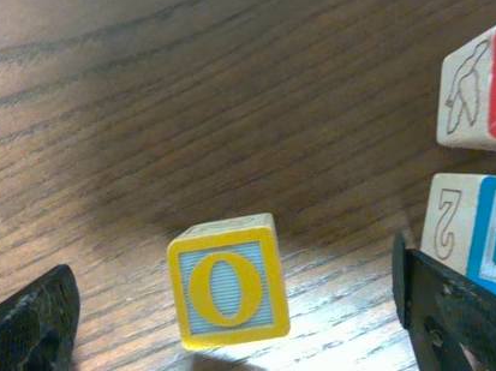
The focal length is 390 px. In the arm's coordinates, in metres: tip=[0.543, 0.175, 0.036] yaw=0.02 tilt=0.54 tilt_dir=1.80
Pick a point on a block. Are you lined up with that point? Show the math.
Block: pixel (225, 269)
Spot straight below the gripper: (230, 289)
Gap right in the image ≈ -0.002 m
Gap up in the image ≈ 0.005 m
Image right, in the arm's axes = (cos(yaw), sin(yaw)) = (cos(0.02), sin(0.02)) = (1.000, 0.020)
Image up, in the arm's axes = (-sin(yaw), cos(yaw)) = (-0.020, 1.000)
Move = gap right * image right + gap up * image up = -0.002 * (1.000, 0.020) + 0.005 * (-0.020, 1.000) = (-0.002, 0.005) m
Goal = tip + move = (0.543, 0.175) + (-0.002, 0.005) = (0.541, 0.180) m
Length of the move = sqrt((-0.002)^2 + 0.005^2) = 0.005 m
Lined up (within 0.02 m)? 0.005 < 0.02, so yes
